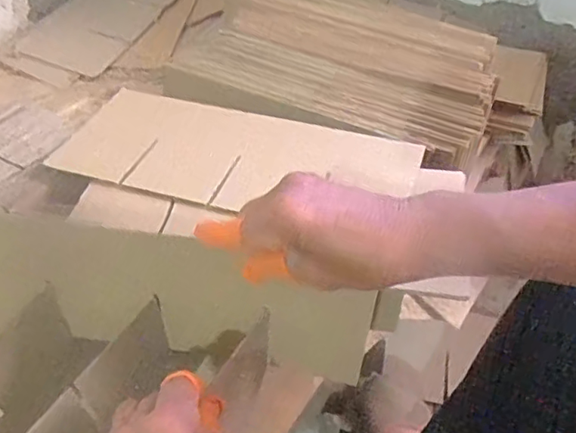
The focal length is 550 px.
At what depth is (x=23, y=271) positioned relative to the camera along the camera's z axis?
0.416 m

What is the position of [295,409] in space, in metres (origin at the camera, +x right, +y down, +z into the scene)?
(0.007, 0.168, 0.481)

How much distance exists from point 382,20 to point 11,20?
1.999 feet

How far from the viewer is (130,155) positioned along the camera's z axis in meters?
0.509

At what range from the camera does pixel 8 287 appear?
1.409 ft

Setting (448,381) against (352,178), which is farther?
(448,381)

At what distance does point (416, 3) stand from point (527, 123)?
339 mm

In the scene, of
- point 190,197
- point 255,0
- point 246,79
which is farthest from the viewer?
point 255,0

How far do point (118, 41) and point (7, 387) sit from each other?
2.008ft

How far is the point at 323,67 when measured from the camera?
23.62 inches

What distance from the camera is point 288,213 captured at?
0.297 metres

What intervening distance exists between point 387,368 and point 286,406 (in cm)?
38.4

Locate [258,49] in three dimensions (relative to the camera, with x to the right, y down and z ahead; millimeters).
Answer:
(-33, -189, 627)

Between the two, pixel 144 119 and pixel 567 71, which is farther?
pixel 567 71

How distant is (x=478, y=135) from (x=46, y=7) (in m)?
0.764

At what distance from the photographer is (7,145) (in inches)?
20.98

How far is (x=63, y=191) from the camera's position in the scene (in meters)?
0.486

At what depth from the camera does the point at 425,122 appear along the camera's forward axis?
1.740ft

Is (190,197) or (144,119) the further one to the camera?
(144,119)

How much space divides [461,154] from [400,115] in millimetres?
74

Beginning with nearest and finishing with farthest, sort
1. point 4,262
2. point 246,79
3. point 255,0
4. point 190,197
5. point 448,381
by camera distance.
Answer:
point 4,262 → point 190,197 → point 246,79 → point 255,0 → point 448,381

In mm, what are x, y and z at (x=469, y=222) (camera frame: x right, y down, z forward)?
(100, 3, 302)

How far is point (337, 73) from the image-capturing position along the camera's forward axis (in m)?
0.590
